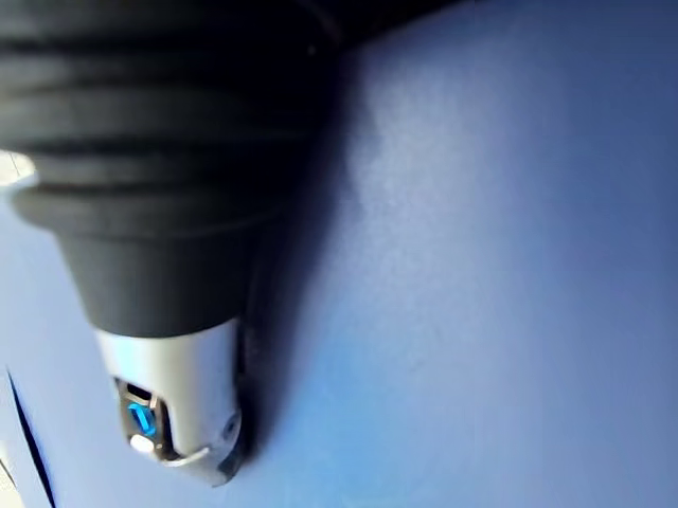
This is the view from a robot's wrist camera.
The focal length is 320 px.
What distance is point <39, 31> from the camera at, in millimeters? Format: JSON
=> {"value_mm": 103}
I'd like the distance from the camera to point <16, 17>. I need it in millimeters. Format: JSON
=> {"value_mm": 106}
Depth to point <15, 43>, please. I need it in millimeters. Format: JSON
=> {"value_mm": 104}
Estimate the real-world distance between point <15, 43> and point <16, 17>. I need it in millimeters. Format: JSON
=> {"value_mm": 12}
